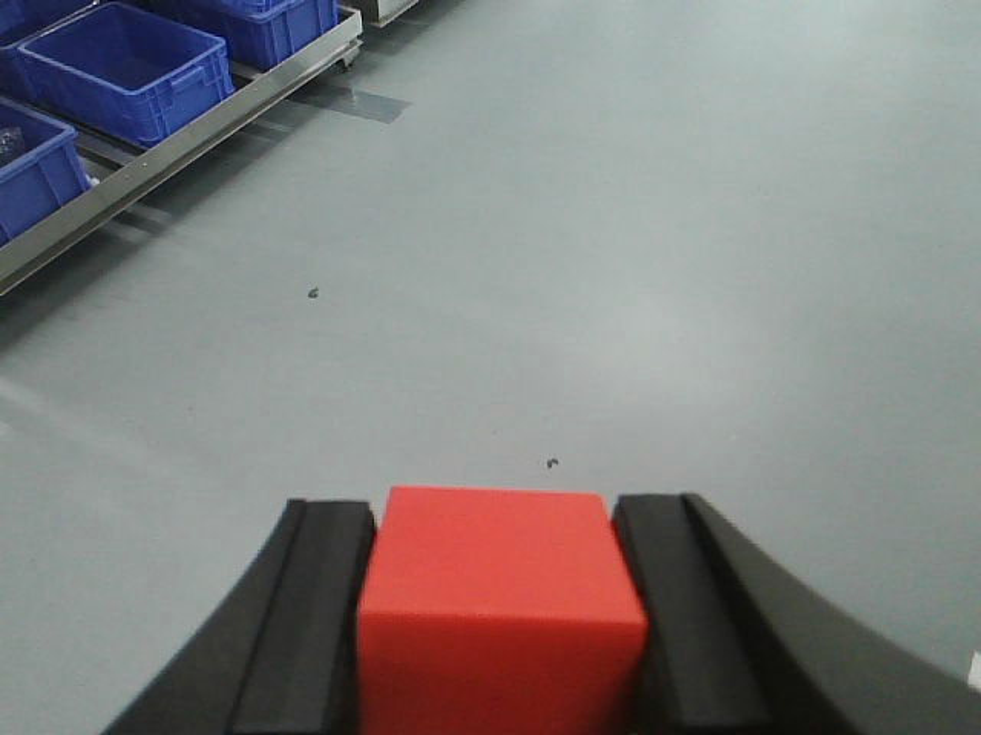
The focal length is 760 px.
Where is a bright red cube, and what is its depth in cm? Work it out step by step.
Location: (500, 607)
Opposite edges: (359, 610), (644, 610)
Span in the image = 644 - 359 = 285 px
Actual span: about 3.5 cm
Distance from the camera = focal length * actual span / span in the image = 760 * 3.5 / 285 = 9.3 cm
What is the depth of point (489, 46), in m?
2.694
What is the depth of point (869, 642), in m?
0.082
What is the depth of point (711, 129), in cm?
222.9
